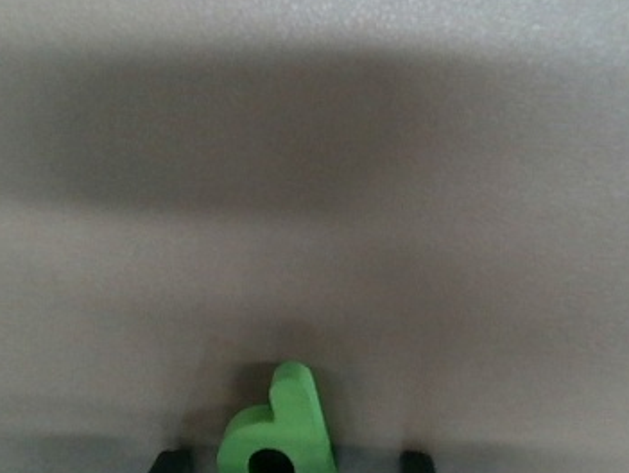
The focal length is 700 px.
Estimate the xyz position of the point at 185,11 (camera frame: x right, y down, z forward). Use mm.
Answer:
(-24, -42, 130)

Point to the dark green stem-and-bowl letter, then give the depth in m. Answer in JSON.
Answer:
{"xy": [278, 452], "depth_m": 0.153}

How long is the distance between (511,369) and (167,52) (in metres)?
0.094

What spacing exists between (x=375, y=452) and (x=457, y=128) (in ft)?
0.238

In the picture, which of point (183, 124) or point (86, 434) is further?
point (86, 434)

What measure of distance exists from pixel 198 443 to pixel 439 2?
105 mm

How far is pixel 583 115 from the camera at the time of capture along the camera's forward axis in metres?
0.129

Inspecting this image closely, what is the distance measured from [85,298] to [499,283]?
0.281 feet

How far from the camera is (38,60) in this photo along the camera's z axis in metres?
0.134

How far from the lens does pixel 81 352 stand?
151mm

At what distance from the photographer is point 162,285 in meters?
0.145

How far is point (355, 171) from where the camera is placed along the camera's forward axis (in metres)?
0.135

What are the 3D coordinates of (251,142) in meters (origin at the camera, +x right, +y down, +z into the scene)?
(-0.012, -0.018, 0.135)

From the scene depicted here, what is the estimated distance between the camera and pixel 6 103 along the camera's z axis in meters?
0.137

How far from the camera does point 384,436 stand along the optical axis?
0.493ft

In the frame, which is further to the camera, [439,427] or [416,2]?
[439,427]

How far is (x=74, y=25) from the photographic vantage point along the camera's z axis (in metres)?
0.132
